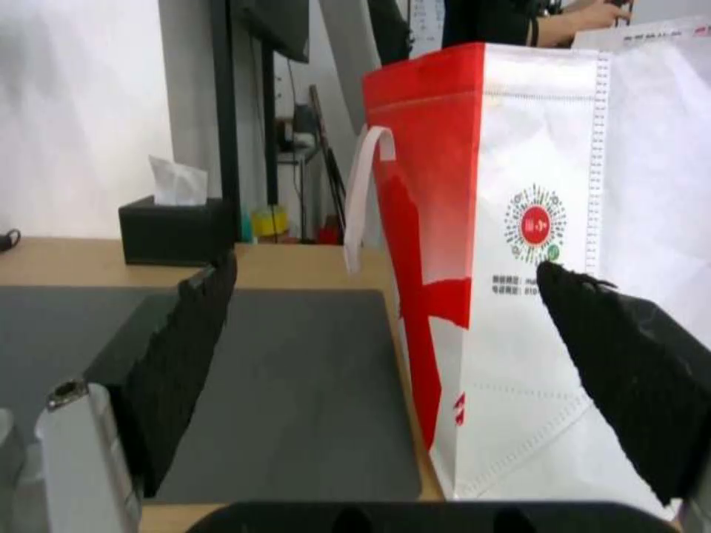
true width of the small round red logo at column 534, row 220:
0.8 inches.
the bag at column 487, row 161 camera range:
10.4 inches.
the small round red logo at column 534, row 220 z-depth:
10.5 inches.
